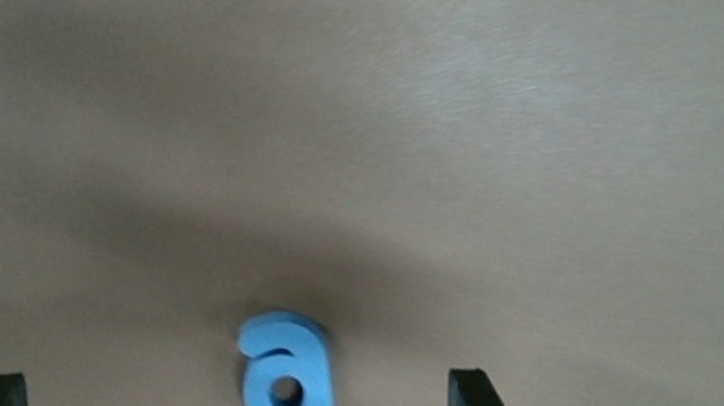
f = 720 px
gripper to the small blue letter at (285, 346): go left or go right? Right.
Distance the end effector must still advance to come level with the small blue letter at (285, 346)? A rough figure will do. 0.03m in the pointing direction.
